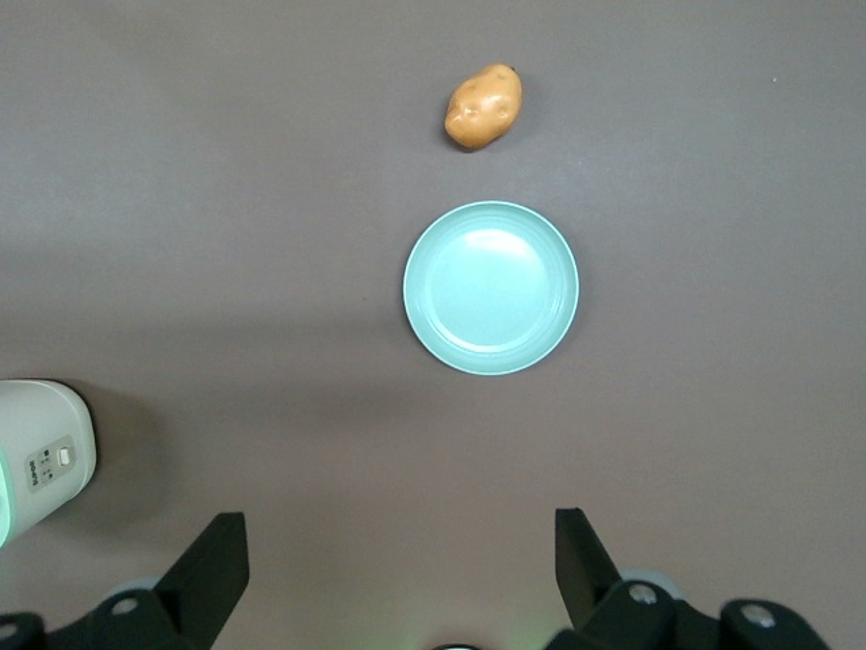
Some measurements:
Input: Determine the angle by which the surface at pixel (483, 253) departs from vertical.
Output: Around 89°
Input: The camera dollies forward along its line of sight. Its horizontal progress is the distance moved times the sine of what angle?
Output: Around 9°
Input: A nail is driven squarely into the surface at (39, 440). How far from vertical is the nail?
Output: Around 86°
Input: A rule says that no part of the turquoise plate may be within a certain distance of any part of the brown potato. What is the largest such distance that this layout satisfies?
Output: Around 5.7 cm
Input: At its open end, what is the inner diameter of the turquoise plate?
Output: Around 18.1 cm
